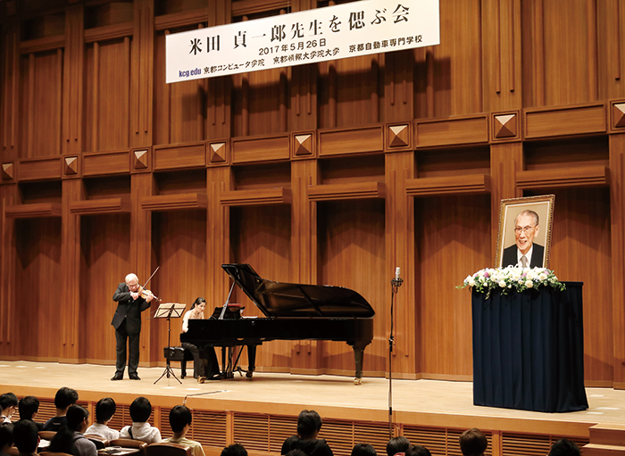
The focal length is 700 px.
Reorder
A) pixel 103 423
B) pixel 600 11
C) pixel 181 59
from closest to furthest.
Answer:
1. pixel 103 423
2. pixel 600 11
3. pixel 181 59

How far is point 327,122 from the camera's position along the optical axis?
9383 millimetres

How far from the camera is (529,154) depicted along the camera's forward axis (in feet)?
27.2

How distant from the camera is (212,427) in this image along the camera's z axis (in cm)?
634

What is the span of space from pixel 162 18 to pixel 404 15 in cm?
388

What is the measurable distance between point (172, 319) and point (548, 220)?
5820 mm

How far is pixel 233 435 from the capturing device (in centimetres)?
623

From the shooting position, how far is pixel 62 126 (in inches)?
436

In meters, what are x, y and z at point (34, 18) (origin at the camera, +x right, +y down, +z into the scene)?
(-4.57, -3.44, 11.46)

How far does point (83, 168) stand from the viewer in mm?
10719

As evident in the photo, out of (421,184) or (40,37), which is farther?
(40,37)

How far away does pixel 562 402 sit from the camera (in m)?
5.54

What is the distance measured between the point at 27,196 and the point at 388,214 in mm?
6127

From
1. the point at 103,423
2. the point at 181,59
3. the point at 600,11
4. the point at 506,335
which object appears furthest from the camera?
the point at 181,59

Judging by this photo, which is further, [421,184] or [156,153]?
[156,153]

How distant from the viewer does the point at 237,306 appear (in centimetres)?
809

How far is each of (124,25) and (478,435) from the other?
920cm

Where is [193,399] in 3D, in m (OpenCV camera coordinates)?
(-1.11, 1.59, 6.48)

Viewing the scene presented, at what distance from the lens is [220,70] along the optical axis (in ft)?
31.6

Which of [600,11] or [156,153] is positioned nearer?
[600,11]

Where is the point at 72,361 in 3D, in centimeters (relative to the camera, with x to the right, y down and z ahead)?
(-358, 200, 1043)

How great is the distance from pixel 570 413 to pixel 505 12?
5009mm

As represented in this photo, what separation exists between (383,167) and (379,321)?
198 centimetres
